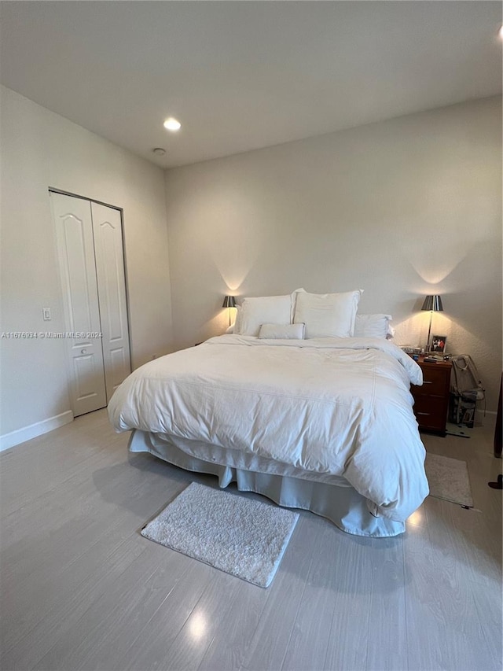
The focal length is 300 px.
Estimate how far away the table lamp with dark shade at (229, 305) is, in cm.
371.3
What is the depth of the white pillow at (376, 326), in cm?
288.3
